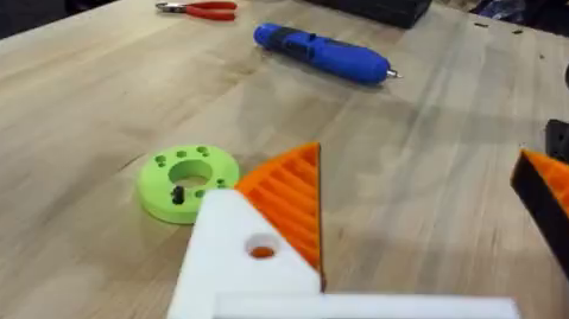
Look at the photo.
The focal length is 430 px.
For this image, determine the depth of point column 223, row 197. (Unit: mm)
154 millimeters
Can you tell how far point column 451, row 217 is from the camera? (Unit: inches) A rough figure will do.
16 inches
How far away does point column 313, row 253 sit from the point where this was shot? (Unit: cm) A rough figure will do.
14 centimeters
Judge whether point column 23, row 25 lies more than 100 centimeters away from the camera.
Yes
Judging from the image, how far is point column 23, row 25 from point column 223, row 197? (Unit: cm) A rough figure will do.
309 centimeters
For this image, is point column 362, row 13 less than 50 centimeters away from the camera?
No
